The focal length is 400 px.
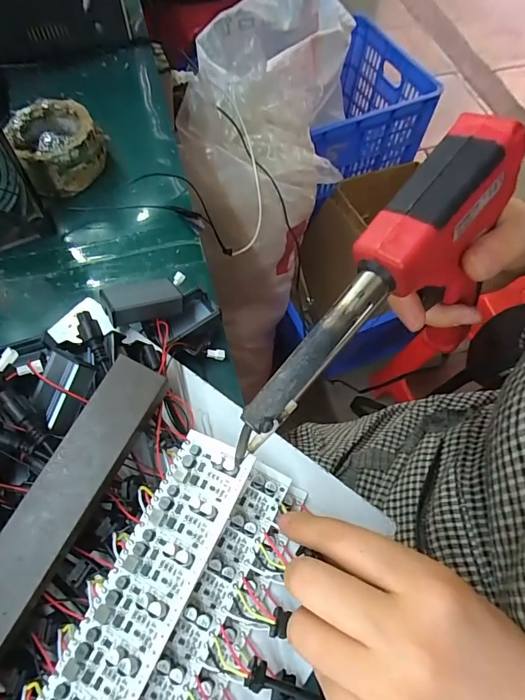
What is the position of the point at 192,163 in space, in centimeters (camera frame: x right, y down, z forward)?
(-10.4, -26.6, 60.5)

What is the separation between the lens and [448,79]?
1789 mm

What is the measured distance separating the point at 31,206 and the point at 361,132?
94.0cm

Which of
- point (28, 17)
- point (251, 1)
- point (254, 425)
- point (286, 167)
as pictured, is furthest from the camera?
point (251, 1)

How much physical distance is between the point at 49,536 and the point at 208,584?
0.08 meters

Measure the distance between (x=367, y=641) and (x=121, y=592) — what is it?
0.365 ft

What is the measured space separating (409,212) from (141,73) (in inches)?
17.53

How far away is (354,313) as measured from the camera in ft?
0.59

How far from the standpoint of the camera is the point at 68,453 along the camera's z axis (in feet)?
0.62

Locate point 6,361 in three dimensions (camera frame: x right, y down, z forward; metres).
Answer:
(-0.141, 0.007, 0.210)

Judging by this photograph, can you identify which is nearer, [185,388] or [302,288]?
[185,388]

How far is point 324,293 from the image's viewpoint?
3.687ft

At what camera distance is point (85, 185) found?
381mm

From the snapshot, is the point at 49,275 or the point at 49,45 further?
the point at 49,45

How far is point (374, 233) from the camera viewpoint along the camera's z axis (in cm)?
17.9

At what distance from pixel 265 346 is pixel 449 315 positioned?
652mm

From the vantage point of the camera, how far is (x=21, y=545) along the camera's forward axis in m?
0.17

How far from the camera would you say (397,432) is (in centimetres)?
41.6

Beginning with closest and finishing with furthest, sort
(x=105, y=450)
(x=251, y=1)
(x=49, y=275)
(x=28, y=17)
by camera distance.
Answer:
1. (x=105, y=450)
2. (x=49, y=275)
3. (x=28, y=17)
4. (x=251, y=1)

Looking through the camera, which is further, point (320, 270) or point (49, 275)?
point (320, 270)

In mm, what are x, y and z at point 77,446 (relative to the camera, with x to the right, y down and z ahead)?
(-93, 49, 190)

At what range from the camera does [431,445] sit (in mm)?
361
